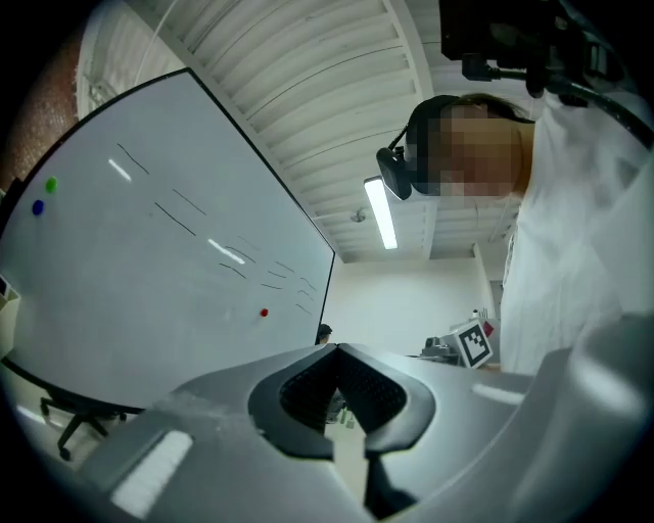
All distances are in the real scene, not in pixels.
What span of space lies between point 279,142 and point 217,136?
5.244ft

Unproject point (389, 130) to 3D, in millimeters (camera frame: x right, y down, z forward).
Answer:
(612, -1358, 1235)

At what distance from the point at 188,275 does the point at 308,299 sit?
1.906ft

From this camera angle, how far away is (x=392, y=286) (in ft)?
9.412

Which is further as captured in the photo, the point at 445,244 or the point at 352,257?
the point at 352,257

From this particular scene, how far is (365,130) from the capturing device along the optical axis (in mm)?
1296

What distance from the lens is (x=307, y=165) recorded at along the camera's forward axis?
1798mm

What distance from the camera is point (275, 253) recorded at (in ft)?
2.067

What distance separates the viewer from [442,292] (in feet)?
8.045

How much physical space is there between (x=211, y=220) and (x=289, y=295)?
448 mm

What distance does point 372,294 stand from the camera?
9.620 feet

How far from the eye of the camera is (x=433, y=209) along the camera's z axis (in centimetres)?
193.5

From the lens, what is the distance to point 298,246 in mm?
774

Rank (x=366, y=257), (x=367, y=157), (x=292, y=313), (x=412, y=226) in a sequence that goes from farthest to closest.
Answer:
(x=366, y=257) → (x=412, y=226) → (x=367, y=157) → (x=292, y=313)

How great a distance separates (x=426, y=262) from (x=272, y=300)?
3.133 meters

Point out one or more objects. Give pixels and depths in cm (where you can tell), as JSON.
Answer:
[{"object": "whiteboard", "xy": [154, 266]}, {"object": "blue magnet", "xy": [38, 207]}, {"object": "green magnet", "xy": [52, 184]}, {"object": "small red magnet", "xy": [264, 313], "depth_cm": 55.2}]

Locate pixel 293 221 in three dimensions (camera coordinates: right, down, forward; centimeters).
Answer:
(-18.1, -20.7, 74.5)

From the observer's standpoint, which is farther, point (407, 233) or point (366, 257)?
point (366, 257)
